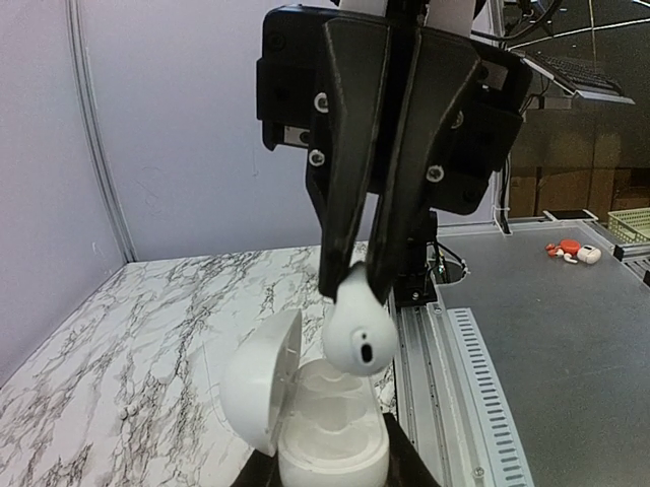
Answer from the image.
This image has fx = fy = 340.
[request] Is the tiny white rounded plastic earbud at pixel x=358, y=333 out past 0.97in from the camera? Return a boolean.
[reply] true
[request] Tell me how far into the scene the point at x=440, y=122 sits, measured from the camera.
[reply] 2.9in
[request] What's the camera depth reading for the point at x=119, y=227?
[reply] 33.8in
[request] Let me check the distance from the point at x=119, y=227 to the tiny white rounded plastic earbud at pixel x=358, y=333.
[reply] 40.0in
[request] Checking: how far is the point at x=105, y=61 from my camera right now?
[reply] 26.5in
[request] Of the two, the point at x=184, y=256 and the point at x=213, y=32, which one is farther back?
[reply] the point at x=184, y=256
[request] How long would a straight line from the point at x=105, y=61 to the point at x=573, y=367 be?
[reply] 45.7in
